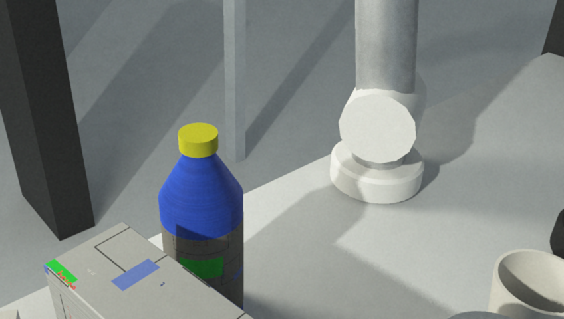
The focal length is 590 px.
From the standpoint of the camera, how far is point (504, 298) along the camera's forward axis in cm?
44.8

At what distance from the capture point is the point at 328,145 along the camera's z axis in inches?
101.60

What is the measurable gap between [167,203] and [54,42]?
139.6 cm

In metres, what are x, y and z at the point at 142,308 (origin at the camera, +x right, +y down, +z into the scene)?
(-0.080, 0.086, 0.341)

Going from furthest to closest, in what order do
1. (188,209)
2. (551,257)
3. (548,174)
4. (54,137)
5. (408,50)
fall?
(54,137)
(548,174)
(408,50)
(551,257)
(188,209)

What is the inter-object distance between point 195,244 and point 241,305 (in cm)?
10.3

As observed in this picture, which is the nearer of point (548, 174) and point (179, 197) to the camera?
point (179, 197)

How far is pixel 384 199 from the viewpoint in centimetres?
68.5

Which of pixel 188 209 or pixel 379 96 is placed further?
pixel 379 96

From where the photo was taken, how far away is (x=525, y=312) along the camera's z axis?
1.430ft

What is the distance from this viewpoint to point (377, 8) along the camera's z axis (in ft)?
1.947

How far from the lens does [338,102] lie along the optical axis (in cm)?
292.6

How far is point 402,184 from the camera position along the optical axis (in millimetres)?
678

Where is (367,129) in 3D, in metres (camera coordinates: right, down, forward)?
(0.095, -0.033, 0.652)

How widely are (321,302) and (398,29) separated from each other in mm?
284

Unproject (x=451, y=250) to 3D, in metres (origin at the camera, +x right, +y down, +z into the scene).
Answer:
(0.181, 0.098, 0.630)

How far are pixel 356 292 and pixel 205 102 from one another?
93.97 inches

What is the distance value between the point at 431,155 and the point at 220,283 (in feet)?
1.333

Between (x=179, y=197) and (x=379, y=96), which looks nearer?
(x=179, y=197)

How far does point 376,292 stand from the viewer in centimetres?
57.5

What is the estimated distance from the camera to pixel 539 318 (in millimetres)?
433

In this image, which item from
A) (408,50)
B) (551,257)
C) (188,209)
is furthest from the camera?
(408,50)

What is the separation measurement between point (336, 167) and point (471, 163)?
0.651ft
